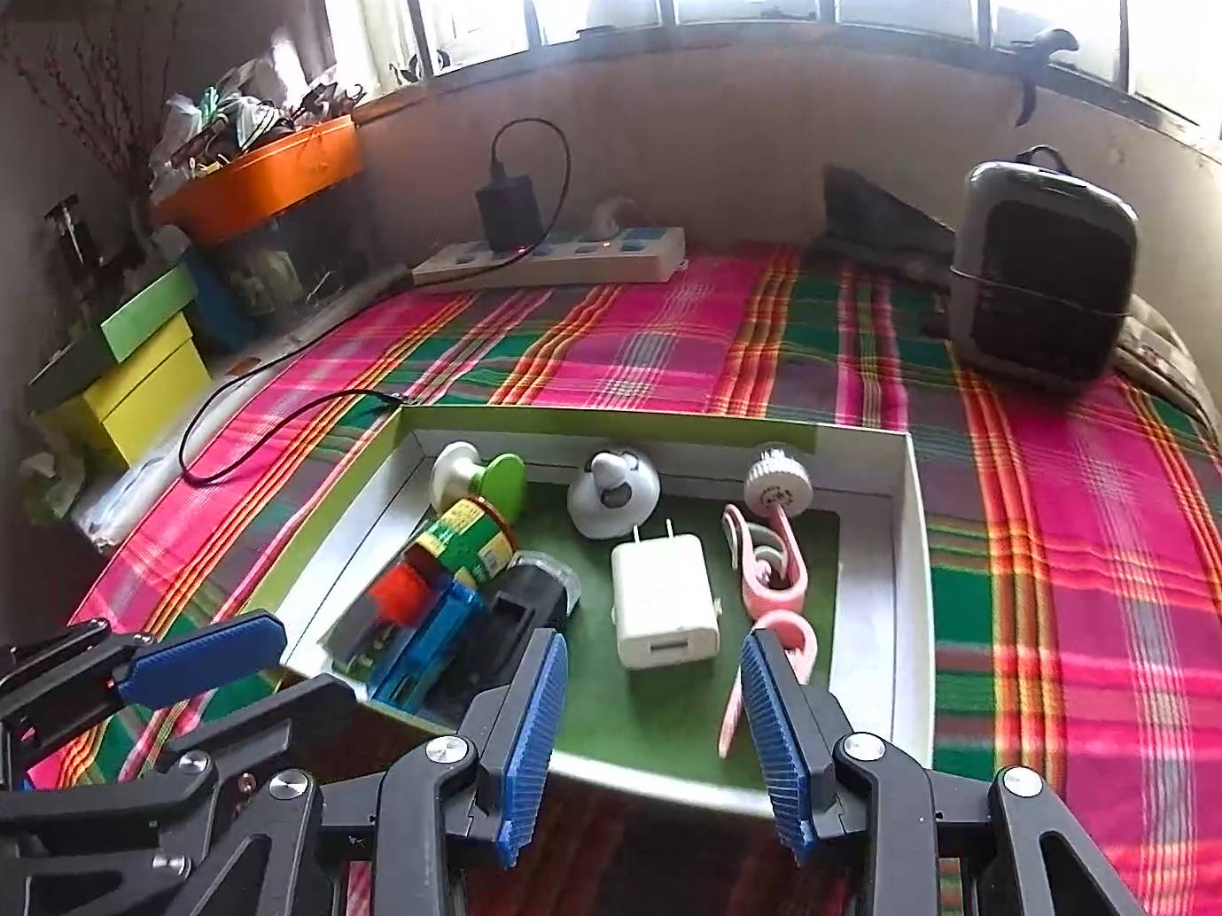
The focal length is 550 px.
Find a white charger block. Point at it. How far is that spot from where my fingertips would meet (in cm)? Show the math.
Where the fingertips would meet: at (653, 658), depth: about 12.9 cm
White charger block: at (664, 607), depth: about 17.4 cm
Forward = object depth - fingertip depth = 17.4 - 12.9 = 4.5 cm
Right of the fingertips: about 0.4 cm
Down from the fingertips: about -0.5 cm
Straight-line distance = sqrt(forward^2 + right^2 + down^2) = sqrt(4.5^2 + 0.4^2 + (-0.5)^2) = 4.5 cm
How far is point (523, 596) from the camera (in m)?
0.182
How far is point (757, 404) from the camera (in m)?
0.281
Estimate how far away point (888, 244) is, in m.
0.390
